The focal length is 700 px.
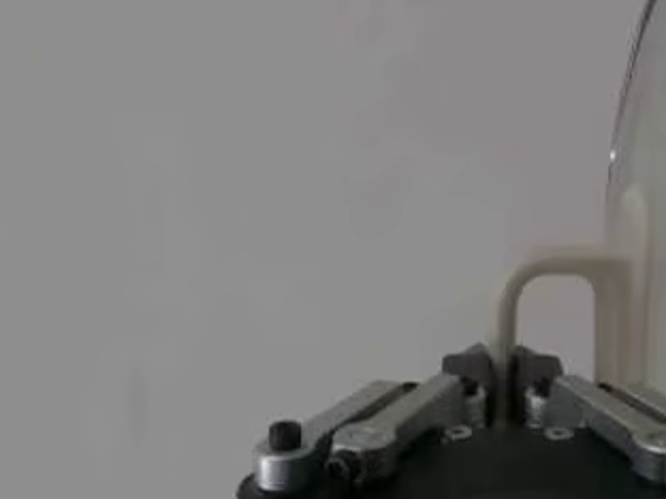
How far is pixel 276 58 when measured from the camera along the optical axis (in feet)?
1.692

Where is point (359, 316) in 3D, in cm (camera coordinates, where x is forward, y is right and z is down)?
(53.1, 2.2, 4.9)

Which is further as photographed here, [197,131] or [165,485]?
[165,485]

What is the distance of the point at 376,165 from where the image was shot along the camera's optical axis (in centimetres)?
51.1

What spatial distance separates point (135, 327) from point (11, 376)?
0.107 m

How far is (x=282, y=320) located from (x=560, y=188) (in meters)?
0.228

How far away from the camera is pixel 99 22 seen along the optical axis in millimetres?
546

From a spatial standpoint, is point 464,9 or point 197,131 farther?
point 197,131

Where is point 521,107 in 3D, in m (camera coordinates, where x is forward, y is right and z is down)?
(0.482, 0.135, -0.101)

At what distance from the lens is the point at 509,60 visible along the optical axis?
478 millimetres

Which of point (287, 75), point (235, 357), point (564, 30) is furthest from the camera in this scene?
point (235, 357)

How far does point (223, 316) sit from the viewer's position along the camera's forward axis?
0.555m

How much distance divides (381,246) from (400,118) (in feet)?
0.310

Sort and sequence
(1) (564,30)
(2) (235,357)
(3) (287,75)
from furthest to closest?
(2) (235,357) > (3) (287,75) > (1) (564,30)

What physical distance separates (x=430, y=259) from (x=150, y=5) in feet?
0.909

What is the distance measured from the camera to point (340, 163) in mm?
517

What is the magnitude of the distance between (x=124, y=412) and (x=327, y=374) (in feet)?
0.528

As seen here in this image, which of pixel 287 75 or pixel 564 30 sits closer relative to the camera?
pixel 564 30

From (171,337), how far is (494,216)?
0.261 meters

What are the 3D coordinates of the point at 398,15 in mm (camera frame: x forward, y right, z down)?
(489, 46, -166)

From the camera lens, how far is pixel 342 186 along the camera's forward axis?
0.520 metres

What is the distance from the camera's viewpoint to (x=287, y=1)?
0.507m

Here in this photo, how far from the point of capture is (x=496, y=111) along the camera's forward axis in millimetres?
486
